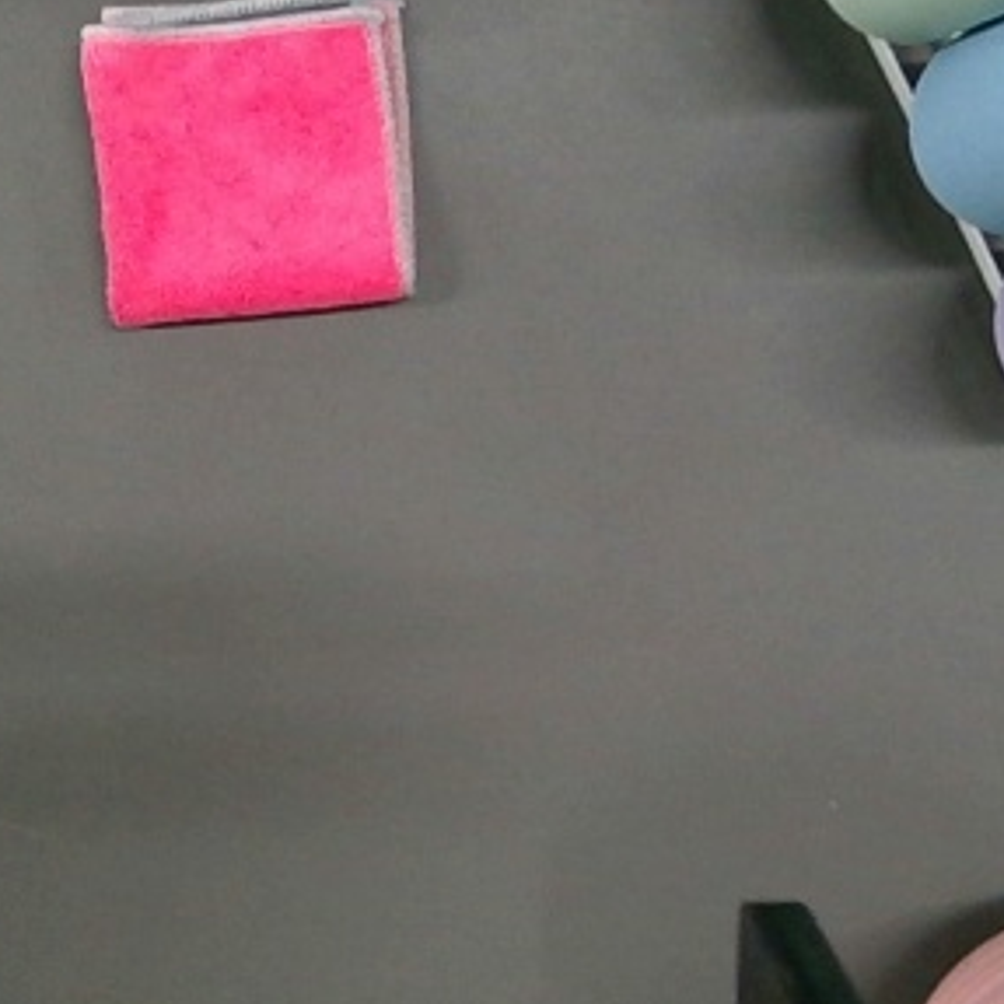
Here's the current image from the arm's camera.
Query: Would turning the camera to the left make the pink cloth at (250, 134) drift toward the edge of the frame?
Result: No.
Query: If the robot shifts sideways to the camera's right, does it go toward or away from the pink cloth at (250, 134)?
Result: Away from.
